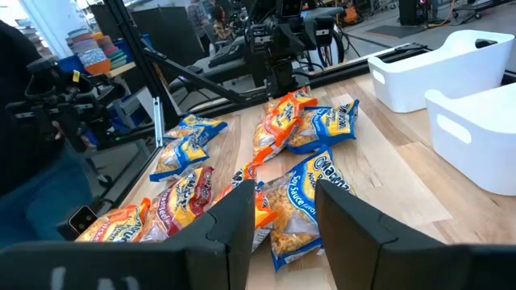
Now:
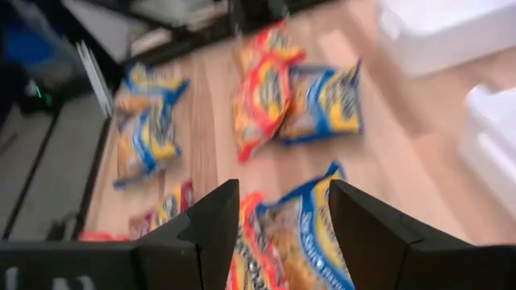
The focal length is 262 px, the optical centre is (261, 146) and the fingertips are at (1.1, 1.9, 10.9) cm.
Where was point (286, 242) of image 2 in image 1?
[277, 194]
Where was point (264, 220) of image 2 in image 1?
[264, 187]
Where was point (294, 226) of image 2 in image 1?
[285, 185]
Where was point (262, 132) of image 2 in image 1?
[274, 140]
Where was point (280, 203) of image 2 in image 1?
[278, 177]
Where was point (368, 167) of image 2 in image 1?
[358, 163]
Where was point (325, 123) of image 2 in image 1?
[324, 131]
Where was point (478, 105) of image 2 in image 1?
[432, 99]
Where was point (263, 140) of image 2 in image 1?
[274, 147]
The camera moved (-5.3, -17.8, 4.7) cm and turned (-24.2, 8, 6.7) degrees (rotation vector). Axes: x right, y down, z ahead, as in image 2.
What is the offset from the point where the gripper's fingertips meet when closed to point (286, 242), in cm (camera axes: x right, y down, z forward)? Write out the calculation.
Match in image 1: (277, 194)
Lens distortion: small
With the camera's turn undone = (277, 194) rotated by (24.2, -8, -6.7) degrees = (239, 82)
Disparity in y = 82 - 242 = -160 px
Pixels from centre = 82 - 146 = -64 px
Depth = (focal length · move down - pixels from centre · move ahead) / disparity = (262 · (-17.8) - (-64) · 4.7) / (-160) = (-4663.6 - (-300.8)) / (-160) = -4362.8 / (-160) = 27.3 cm
Right of the camera = (x - centre x) · depth / focal length = (286 - 261) · 27.3 / 262 = 2.6 cm
Down from the camera = (y - centre y) · depth / focal length = (242 - 146) · 27.3 / 262 = 10.0 cm
From the fingertips = (right, down, depth) - fingertips = (2.6, 10.0, 27.3) - (1.1, 1.9, 10.9) = (1.5, 8.1, 16.4) cm
Would closing now pinch that exact spot? no
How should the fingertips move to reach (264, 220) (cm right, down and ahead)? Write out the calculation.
Match in image 1: (264, 187)
Lens distortion: small
With the camera's turn undone = (264, 187) rotated by (24.2, -8, -6.7) degrees = (225, 76)
Disparity in y = 76 - 220 = -144 px
Pixels from centre = 76 - 146 = -70 px
Depth = (focal length · move down - pixels from centre · move ahead) / disparity = (262 · (-17.8) - (-70) · 4.7) / (-144) = (-4663.6 - (-329)) / (-144) = -4334.6 / (-144) = 30.1 cm
Right of the camera = (x - centre x) · depth / focal length = (264 - 261) · 30.1 / 262 = 0.3 cm
Down from the camera = (y - centre y) · depth / focal length = (220 - 146) · 30.1 / 262 = 8.5 cm
From the fingertips = (right, down, depth) - fingertips = (0.3, 8.5, 30.1) - (1.1, 1.9, 10.9) = (-0.8, 6.6, 19.2) cm
Would closing now pinch that exact spot? no
